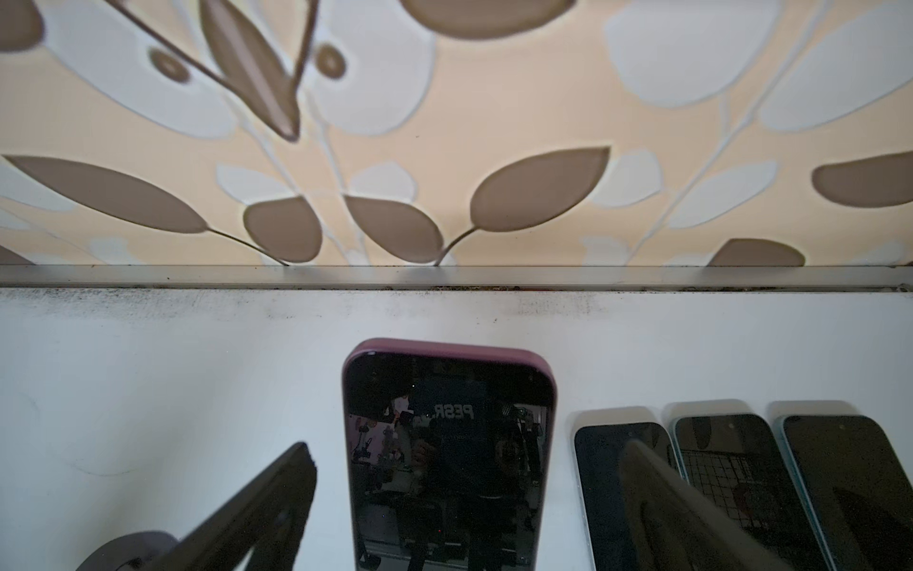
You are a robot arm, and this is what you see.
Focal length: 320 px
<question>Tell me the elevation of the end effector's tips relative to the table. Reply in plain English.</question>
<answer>The drop is 164 millimetres.</answer>
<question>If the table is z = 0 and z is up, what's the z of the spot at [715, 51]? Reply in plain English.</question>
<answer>Its height is 178 millimetres.</answer>
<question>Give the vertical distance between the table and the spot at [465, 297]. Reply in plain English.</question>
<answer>Its height is 0 millimetres.</answer>
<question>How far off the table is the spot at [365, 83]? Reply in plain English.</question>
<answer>It's 165 millimetres up.</answer>
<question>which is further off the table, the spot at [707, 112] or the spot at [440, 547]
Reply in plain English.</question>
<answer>The spot at [707, 112] is higher.</answer>
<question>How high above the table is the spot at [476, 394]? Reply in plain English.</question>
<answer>Its height is 164 millimetres.</answer>
